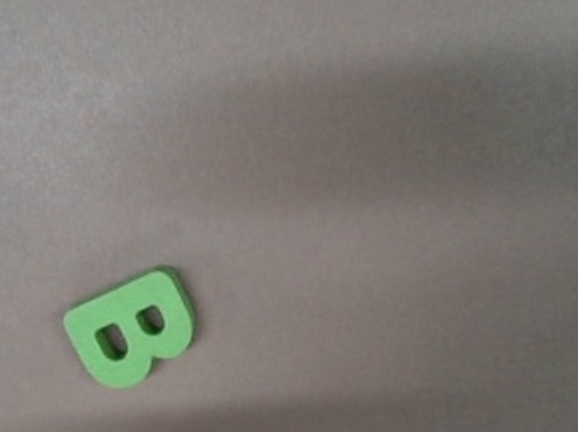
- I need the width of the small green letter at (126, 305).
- Just about 2.2 centimeters.
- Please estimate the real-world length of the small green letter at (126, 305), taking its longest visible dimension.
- close to 3.2 centimeters
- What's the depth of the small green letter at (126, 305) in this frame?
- 19.7 centimeters.
